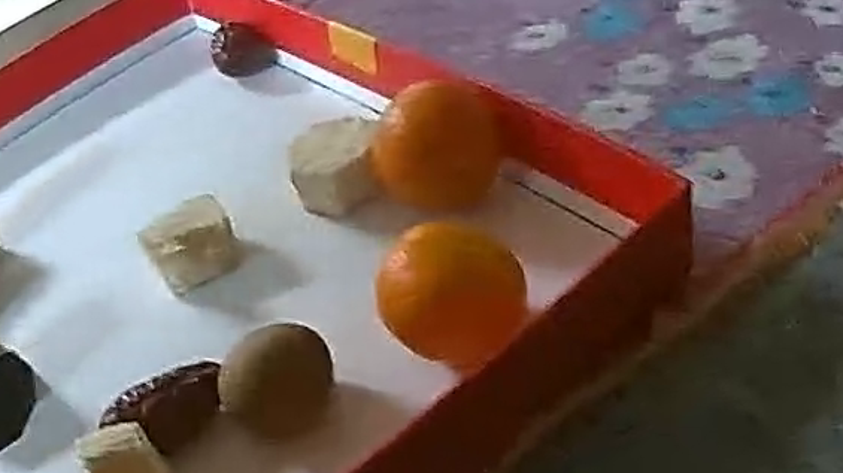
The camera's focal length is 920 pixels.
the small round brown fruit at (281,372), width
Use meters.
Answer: 0.025 metres.
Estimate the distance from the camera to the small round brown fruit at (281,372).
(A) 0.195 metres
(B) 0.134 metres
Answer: A
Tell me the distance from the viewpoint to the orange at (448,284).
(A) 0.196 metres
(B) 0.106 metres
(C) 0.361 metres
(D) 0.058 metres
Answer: A
